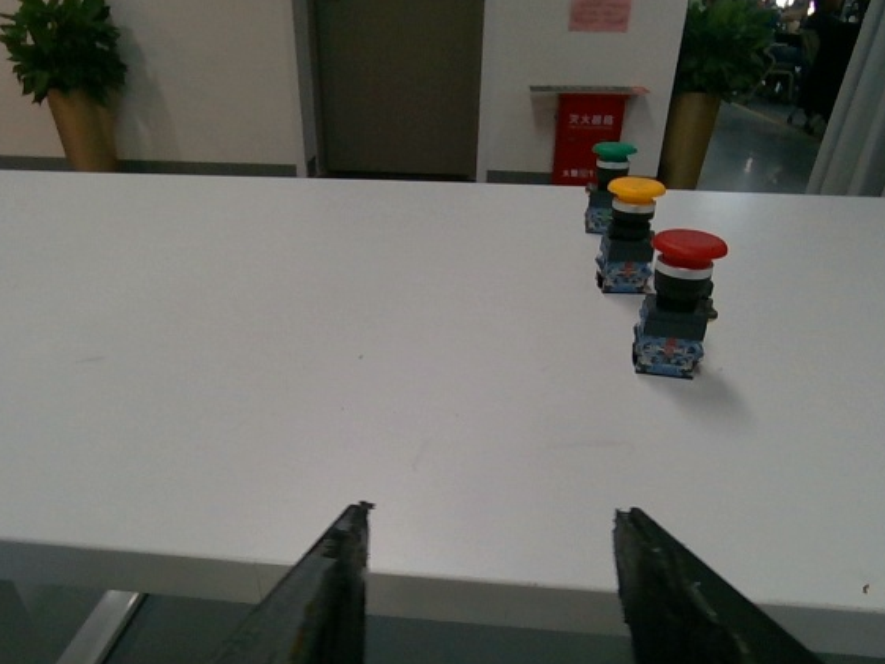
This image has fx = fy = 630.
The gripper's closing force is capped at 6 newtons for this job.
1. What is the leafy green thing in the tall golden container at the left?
It is a potted plant.
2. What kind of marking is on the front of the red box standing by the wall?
White Chinese characters
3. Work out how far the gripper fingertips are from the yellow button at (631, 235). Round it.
40 centimeters
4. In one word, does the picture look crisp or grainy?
Grainy
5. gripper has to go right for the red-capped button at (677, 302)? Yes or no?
yes
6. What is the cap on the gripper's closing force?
6 newtons
